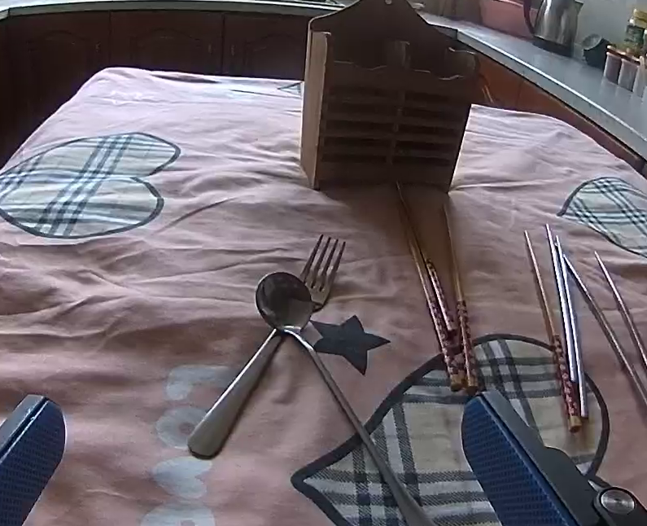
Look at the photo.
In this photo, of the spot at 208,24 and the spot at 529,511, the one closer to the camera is the spot at 529,511.
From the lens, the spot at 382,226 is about forty centimetres away.
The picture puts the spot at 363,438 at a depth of twenty-three centimetres.
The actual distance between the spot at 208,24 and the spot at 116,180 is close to one hundred fourteen centimetres.
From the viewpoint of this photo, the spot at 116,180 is forty centimetres away.
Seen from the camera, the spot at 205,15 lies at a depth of one hundred thirty-one centimetres.
